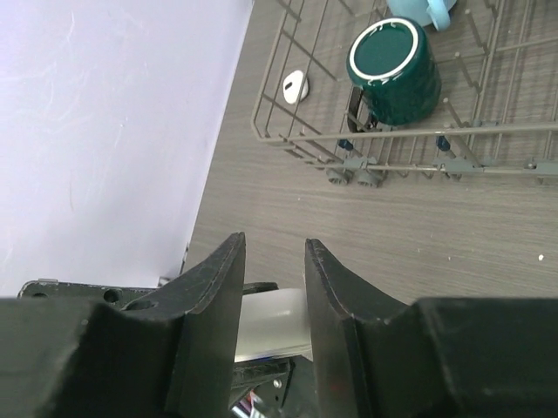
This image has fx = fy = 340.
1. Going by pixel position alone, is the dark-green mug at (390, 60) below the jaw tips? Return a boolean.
false
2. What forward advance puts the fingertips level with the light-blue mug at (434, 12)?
31.3 cm
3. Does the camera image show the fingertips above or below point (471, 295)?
above
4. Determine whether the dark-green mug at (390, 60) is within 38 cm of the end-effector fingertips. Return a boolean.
true
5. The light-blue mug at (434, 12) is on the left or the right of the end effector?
right
